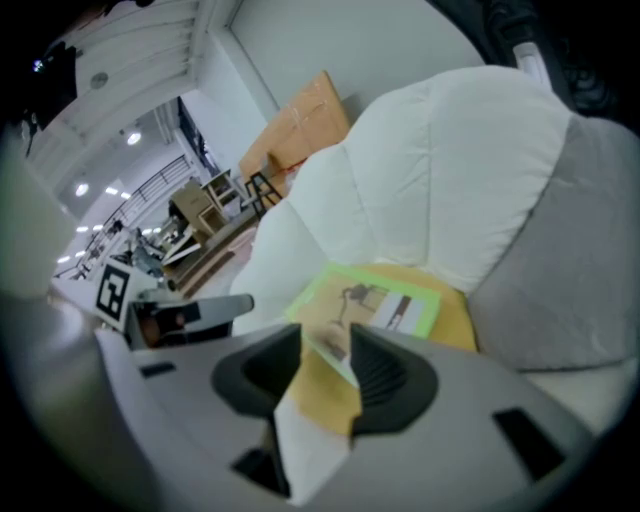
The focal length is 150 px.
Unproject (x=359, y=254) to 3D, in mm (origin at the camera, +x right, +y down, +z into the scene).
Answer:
(96, 8, 381)

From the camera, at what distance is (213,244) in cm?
186.3

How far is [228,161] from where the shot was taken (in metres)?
2.381

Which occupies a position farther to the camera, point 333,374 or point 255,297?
point 255,297

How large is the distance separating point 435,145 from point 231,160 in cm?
318.1

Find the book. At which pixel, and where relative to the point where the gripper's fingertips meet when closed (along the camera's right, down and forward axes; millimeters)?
(384, 299), offset (101, 20, 107)

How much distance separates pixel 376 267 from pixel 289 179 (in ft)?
3.800

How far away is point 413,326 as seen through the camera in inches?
6.36

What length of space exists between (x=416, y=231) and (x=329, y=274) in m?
0.198

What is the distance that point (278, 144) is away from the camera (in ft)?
4.224

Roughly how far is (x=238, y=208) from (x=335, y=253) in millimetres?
3033

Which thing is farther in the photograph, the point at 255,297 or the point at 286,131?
the point at 286,131

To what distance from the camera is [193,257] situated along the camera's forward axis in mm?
1769

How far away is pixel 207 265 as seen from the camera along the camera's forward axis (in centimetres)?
171.1

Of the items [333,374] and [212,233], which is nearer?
[333,374]

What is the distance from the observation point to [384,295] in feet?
0.715

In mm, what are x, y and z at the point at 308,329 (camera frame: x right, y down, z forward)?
(-24, 136, 243)

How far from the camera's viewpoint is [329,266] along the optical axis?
0.341m
